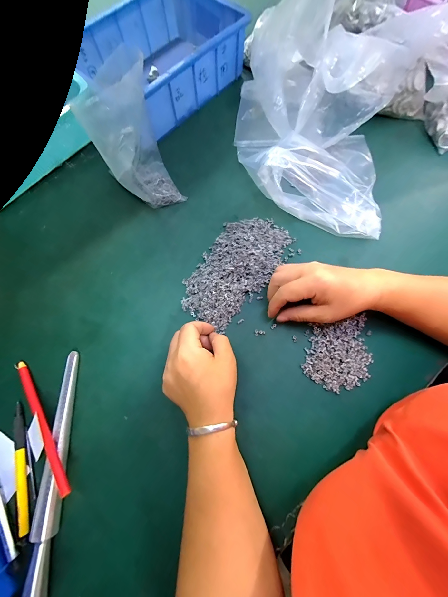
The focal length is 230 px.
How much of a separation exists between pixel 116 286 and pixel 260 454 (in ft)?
0.923

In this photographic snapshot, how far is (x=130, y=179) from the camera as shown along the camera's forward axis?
32.7 centimetres

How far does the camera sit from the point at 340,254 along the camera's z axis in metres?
0.346

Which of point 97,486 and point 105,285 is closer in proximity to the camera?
point 97,486

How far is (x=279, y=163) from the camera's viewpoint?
0.944ft

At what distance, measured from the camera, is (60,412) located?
27.2cm

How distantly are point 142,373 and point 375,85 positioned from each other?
0.560 metres

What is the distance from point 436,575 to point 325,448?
153 mm

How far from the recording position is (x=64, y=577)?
0.235 m

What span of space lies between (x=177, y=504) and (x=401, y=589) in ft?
0.688

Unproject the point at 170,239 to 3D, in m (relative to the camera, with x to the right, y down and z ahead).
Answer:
(-0.081, -0.090, 0.355)

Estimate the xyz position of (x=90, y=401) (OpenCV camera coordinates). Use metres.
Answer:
(-0.162, 0.125, 0.282)

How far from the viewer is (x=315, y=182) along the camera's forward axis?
308 mm

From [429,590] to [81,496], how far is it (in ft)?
1.002

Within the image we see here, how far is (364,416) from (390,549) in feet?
0.490

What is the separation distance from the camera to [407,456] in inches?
7.34

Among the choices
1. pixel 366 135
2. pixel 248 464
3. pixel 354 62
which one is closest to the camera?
pixel 248 464

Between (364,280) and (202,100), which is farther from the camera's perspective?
(202,100)

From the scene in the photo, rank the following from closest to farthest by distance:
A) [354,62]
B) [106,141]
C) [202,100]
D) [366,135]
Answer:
1. [106,141]
2. [354,62]
3. [366,135]
4. [202,100]

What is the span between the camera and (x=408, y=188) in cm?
37.2

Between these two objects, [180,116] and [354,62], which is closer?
[354,62]

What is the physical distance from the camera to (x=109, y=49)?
42.5cm

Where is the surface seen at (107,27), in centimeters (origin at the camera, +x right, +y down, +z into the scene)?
(-20.5, -47.4, 40.7)
